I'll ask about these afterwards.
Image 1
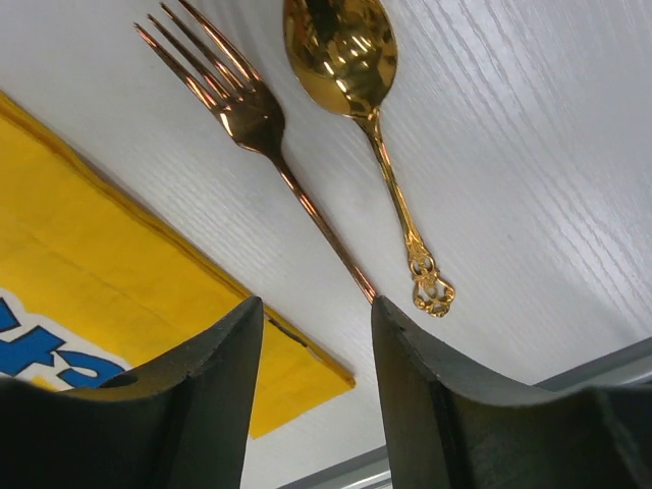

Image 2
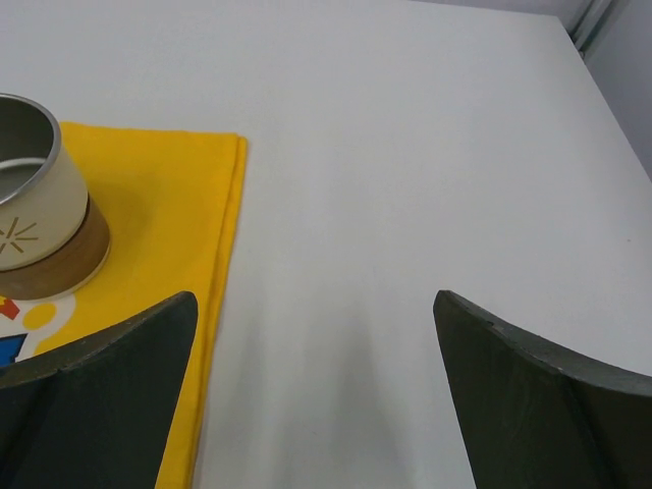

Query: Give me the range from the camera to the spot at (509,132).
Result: 332 mm.
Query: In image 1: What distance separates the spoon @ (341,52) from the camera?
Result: 128 mm.
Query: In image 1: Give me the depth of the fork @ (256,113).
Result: 151 mm.
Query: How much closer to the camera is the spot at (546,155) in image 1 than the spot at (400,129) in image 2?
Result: 162 mm.
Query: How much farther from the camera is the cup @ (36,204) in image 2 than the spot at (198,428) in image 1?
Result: 96 mm.
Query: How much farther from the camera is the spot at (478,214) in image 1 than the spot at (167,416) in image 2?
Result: 54 mm.
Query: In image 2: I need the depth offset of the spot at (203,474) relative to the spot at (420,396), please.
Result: -28 mm.
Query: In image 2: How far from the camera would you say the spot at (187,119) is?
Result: 307 mm.
